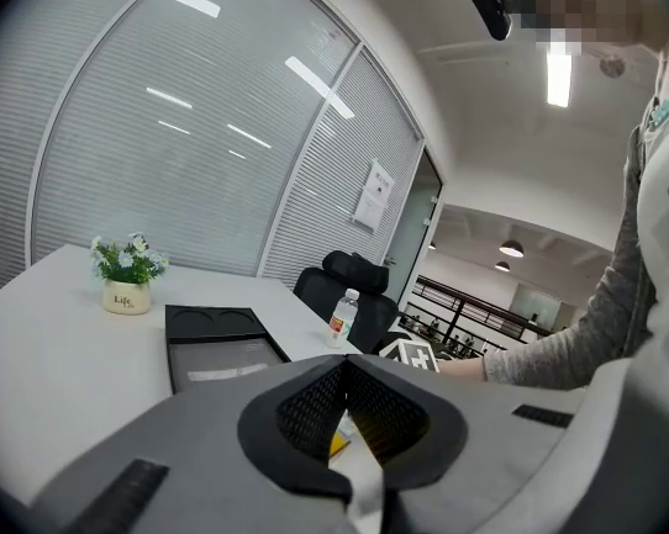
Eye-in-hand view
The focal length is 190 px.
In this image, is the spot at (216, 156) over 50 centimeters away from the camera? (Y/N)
Y

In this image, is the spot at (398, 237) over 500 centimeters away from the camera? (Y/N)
N

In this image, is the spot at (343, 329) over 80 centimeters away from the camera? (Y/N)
N

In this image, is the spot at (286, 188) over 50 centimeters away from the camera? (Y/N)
Y

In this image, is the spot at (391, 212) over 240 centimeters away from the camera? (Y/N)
N

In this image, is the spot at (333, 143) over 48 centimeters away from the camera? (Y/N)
Y

